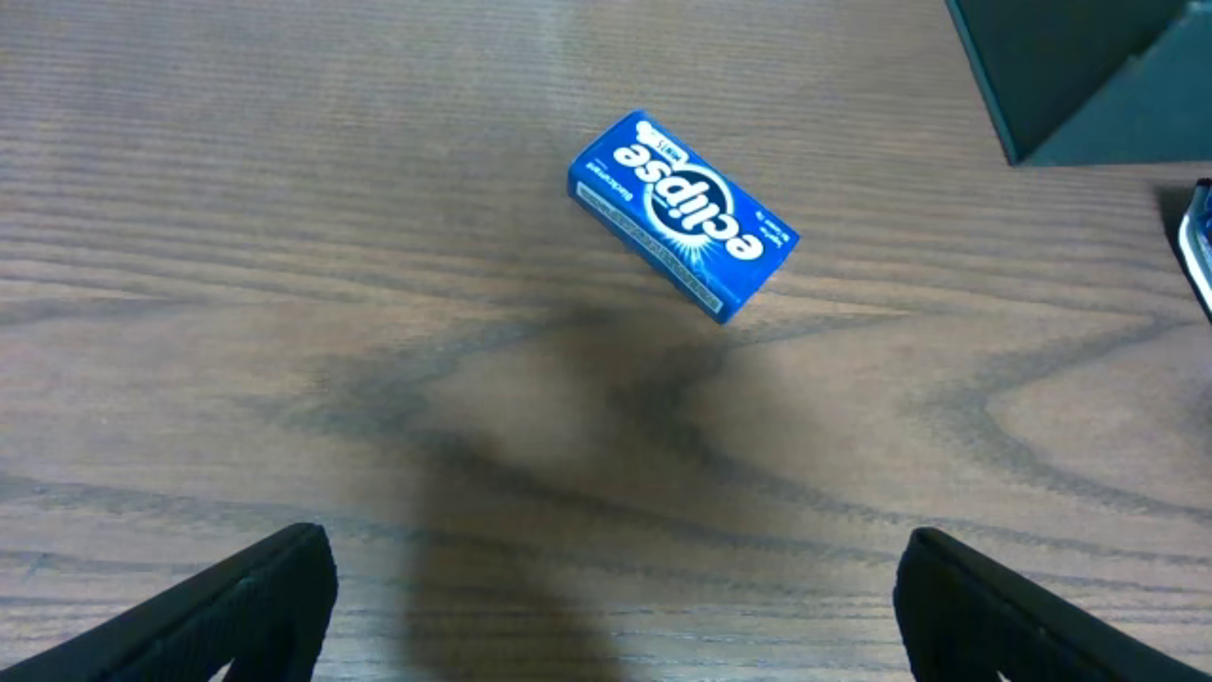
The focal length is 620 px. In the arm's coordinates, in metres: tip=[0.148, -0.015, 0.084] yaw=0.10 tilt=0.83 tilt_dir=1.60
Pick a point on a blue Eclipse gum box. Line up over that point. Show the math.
Blue Eclipse gum box: at (712, 239)
Where the gripper would land: (583, 571)
Gap right in the picture ≈ 0.040 m
Gap up in the picture ≈ 0.104 m
Picture right, in the arm's axes = (cos(yaw), sin(yaw)) = (cos(0.10), sin(0.10)) = (0.995, 0.100)
Picture up, in the arm's axes = (-sin(yaw), cos(yaw)) = (-0.100, 0.995)
Move = gap right × picture right + gap up × picture up = 0.040 × (0.995, 0.100) + 0.104 × (-0.100, 0.995) = (0.029, 0.107) m
New position = tip + move = (0.148, -0.015) + (0.029, 0.107) = (0.177, 0.092) m
Length of the move = √(0.029² + 0.107²) = 0.111 m
Lined up before moving (within 0.02 m)? 0.111 ≥ 0.02, so no
